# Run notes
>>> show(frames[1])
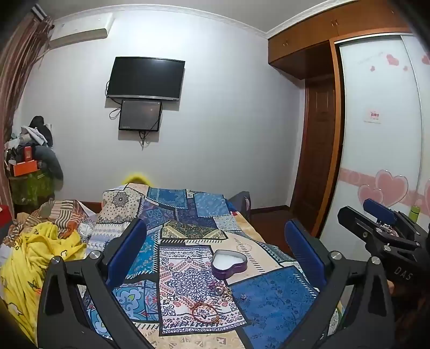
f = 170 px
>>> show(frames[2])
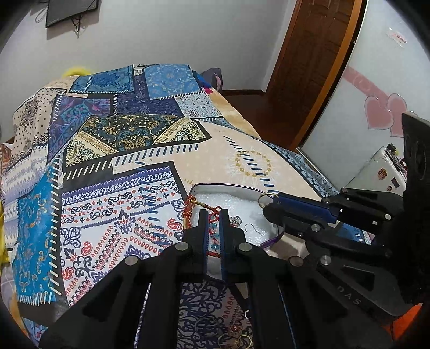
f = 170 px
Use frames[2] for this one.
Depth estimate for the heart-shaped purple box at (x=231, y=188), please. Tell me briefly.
Roughly 0.171 metres from the viewpoint.

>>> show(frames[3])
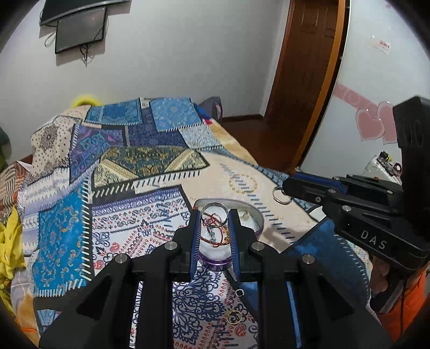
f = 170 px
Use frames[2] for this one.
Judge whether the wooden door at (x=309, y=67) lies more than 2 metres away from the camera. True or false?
false

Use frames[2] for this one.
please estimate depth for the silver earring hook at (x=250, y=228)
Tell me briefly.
About 0.151 metres from the camera.

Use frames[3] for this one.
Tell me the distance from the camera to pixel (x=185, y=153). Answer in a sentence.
I'd estimate 0.372 metres.

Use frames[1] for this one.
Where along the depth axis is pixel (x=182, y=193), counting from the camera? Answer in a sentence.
Its depth is about 1.073 metres.

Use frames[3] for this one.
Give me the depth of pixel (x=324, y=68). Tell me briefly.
1.152 metres or so.

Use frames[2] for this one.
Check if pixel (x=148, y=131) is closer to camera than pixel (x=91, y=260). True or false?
false

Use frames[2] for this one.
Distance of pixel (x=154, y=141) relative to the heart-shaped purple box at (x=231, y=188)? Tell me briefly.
About 0.138 metres apart.

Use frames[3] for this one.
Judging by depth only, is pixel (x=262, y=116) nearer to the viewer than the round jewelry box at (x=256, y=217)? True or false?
false

